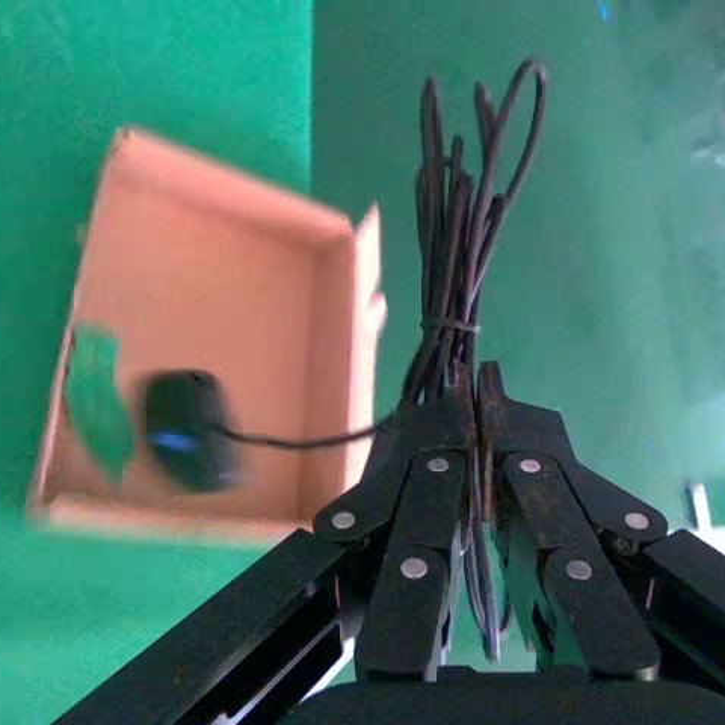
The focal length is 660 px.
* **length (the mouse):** 75 millimeters.
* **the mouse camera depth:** 405 millimeters.
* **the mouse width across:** 47 millimeters.
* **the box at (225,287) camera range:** 451 millimeters.
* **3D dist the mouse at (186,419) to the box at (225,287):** 98 millimeters.
